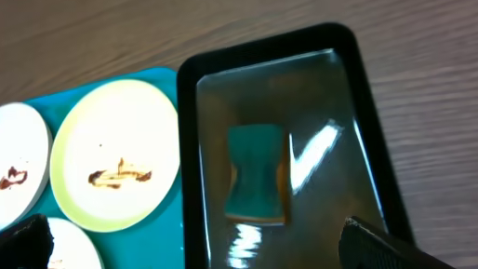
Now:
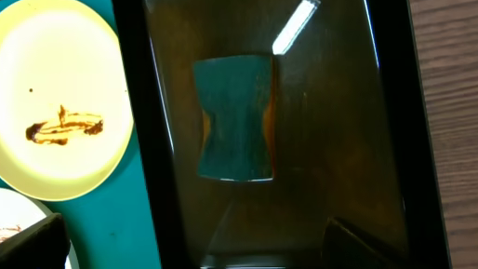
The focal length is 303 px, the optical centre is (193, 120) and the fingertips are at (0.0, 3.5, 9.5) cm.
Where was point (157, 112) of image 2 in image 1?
[197, 163]
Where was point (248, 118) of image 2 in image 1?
[265, 170]
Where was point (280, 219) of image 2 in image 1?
[290, 261]
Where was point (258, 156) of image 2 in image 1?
[272, 198]
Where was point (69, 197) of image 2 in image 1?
[112, 229]
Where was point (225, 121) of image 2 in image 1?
[248, 172]
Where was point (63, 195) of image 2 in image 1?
[109, 227]
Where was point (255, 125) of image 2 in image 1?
[270, 175]
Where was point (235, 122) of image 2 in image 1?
[255, 172]
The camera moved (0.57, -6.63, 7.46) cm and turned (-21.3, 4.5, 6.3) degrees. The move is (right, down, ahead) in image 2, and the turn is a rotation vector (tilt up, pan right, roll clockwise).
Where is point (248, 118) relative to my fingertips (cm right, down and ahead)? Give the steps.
Match in image 1: (265, 170)
Lens distortion: small
With the camera's turn undone = (265, 170) rotated by (21.3, -4.5, -6.3) degrees = (240, 49)
Parallax in y = 49 - 118 = -69 px
Pixels from centre = 49 - 120 = -71 px
Depth = (focal length * move down - pixels from centre * move ahead) / parallax = (303 * (-6.63) - (-71) * 7.46) / (-69) = (-2008.89 - (-529.66)) / (-69) = -1479.23 / (-69) = 21.4 cm
Right of the camera = (x - centre x) * depth / focal length = (248 - 193) * 21.4 / 303 = 3.9 cm
Down from the camera = (y - centre y) * depth / focal length = (118 - 120) * 21.4 / 303 = -0.1 cm
Offset = (right, down, depth) - fingertips = (3.9, -0.1, 21.4) - (0.0, 3.5, 9.5) = (3.9, -3.6, 11.9) cm
If I closed now, would that point be between the fingertips? no
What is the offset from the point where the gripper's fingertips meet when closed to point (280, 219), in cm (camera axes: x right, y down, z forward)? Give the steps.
Match in image 1: (290, 261)
Lens distortion: small
With the camera's turn undone = (290, 261) rotated by (21.3, -4.5, -6.3) degrees = (265, 129)
Parallax in y = 129 - 219 = -90 px
Pixels from centre = 129 - 120 = 9 px
Depth = (focal length * move down - pixels from centre * move ahead) / parallax = (303 * (-6.63) - 9 * 7.46) / (-90) = (-2008.89 - 67.14) / (-90) = -2076.03 / (-90) = 23.1 cm
Right of the camera = (x - centre x) * depth / focal length = (280 - 193) * 23.1 / 303 = 6.6 cm
Down from the camera = (y - centre y) * depth / focal length = (219 - 120) * 23.1 / 303 = 7.5 cm
Offset = (right, down, depth) - fingertips = (6.6, 7.5, 23.1) - (0.0, 3.5, 9.5) = (6.6, 4.0, 13.6) cm
If I closed now, would that point be between the fingertips? no
